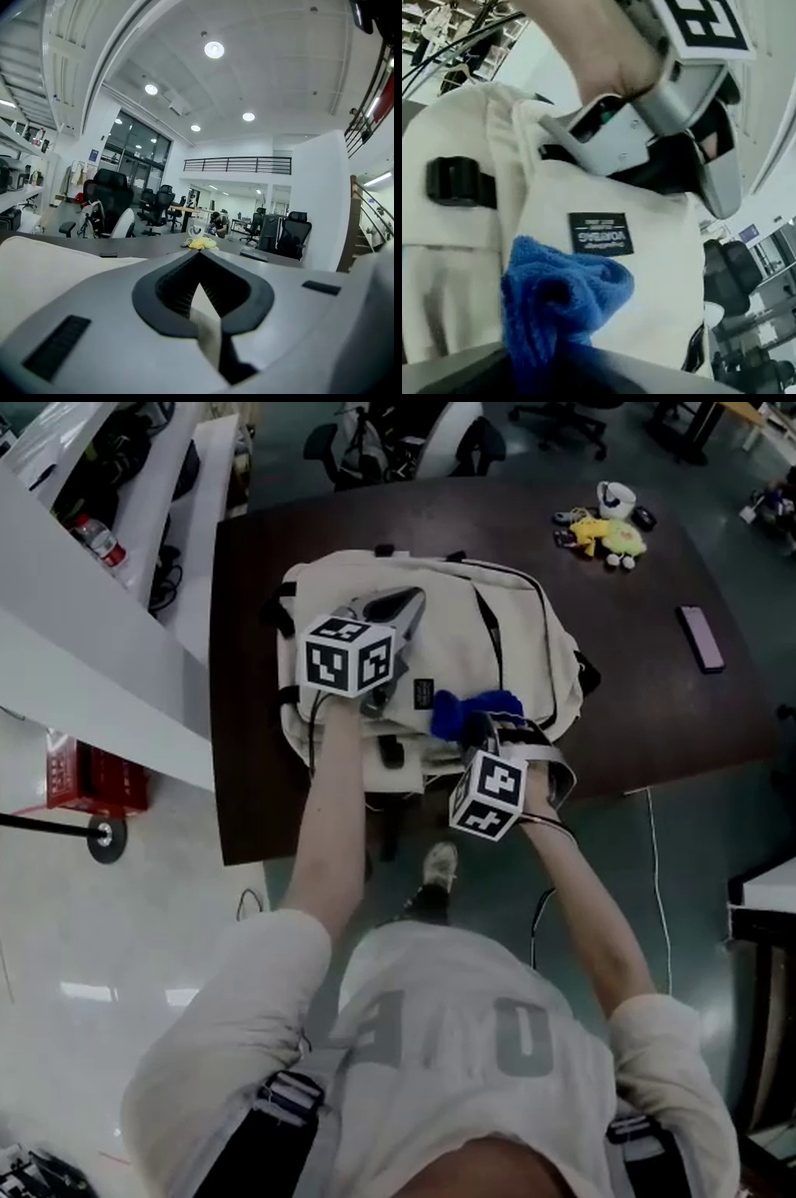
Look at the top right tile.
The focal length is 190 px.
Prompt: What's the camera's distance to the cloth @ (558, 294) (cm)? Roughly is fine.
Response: Somewhere near 8 centimeters.

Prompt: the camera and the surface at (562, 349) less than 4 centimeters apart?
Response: no

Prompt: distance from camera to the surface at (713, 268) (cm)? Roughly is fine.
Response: Maybe 118 centimeters.

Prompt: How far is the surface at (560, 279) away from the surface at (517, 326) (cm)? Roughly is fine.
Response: Estimated: 3 centimeters.

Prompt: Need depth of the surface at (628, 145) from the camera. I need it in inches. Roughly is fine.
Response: Roughly 5 inches.

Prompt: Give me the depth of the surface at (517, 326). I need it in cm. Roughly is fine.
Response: The depth is 7 centimeters.

